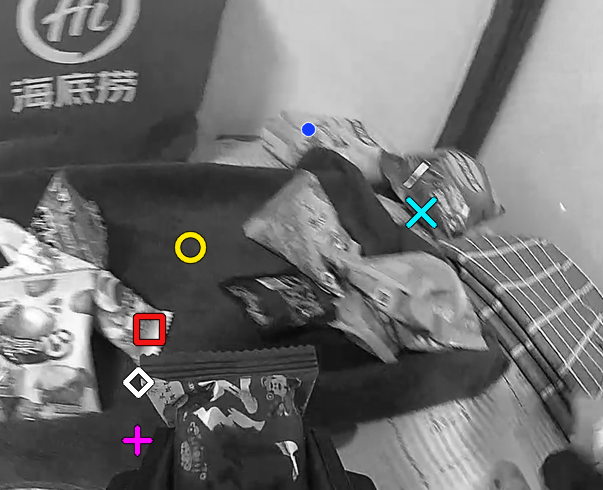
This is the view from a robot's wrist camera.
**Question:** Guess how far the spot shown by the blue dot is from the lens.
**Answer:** 42.0 cm

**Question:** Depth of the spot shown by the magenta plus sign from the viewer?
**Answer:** 12.8 cm

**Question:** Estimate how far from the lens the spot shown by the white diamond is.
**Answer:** 17.5 cm

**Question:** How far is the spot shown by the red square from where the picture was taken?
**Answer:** 19.6 cm

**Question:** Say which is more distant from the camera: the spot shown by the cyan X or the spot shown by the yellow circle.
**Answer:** The spot shown by the cyan X

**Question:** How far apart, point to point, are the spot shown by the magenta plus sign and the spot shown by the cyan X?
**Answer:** 35.6 cm

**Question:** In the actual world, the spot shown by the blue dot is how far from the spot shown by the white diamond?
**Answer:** 32.3 cm

